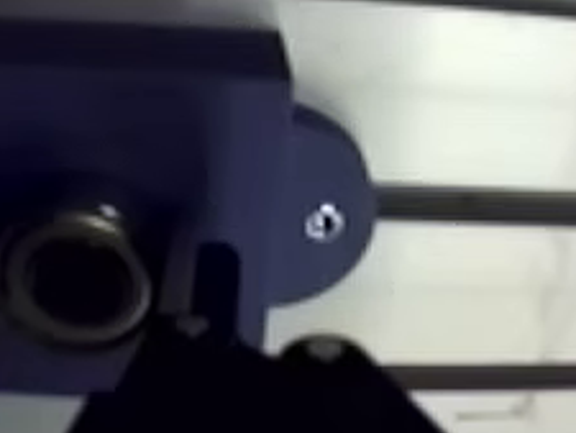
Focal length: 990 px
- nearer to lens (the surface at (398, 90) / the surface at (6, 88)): The surface at (6, 88)
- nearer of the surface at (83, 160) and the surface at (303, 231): The surface at (83, 160)
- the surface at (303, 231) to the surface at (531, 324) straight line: 69 millimetres
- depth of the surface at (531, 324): 235 millimetres
